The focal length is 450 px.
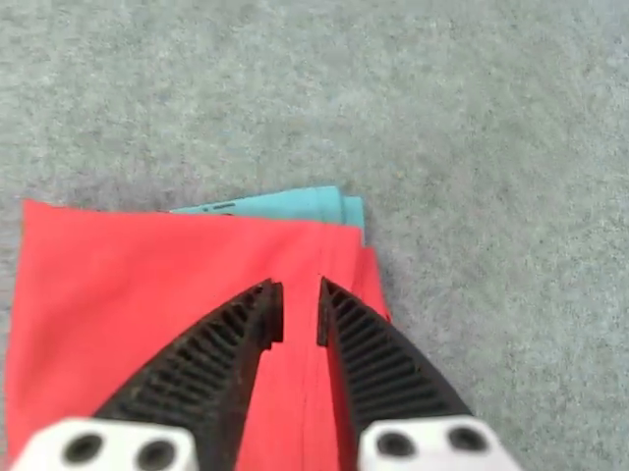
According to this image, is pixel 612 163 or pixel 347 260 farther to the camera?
pixel 612 163

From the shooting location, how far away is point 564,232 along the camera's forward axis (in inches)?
11.18

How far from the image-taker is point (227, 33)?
0.260 meters

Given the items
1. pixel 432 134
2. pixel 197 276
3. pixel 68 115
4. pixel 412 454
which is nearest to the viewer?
pixel 412 454

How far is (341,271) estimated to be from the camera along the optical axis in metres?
0.232

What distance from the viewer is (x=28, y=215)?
8.04 inches

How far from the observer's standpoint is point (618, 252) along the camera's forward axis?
28.9 cm

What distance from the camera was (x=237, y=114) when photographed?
10.12 inches

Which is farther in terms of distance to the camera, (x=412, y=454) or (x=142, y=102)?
(x=142, y=102)

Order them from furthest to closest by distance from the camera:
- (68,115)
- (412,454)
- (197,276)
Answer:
(68,115), (197,276), (412,454)

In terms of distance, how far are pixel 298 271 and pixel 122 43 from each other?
0.161 m

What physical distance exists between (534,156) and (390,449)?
0.853 ft

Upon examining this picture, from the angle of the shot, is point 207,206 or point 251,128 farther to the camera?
point 251,128

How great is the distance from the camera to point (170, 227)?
0.703 ft

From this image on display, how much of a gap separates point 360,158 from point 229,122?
3.12 inches

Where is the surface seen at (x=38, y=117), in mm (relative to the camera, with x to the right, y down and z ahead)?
(-144, -61, 239)

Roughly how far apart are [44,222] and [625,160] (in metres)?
0.346

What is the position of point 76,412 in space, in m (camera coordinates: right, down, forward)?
(-0.103, 0.081, 0.198)

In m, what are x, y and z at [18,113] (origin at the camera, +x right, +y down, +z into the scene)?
(-0.155, -0.062, 0.238)

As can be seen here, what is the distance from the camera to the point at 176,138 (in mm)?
250

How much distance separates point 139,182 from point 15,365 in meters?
0.105

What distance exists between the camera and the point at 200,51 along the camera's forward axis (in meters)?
0.257

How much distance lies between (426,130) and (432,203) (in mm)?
46
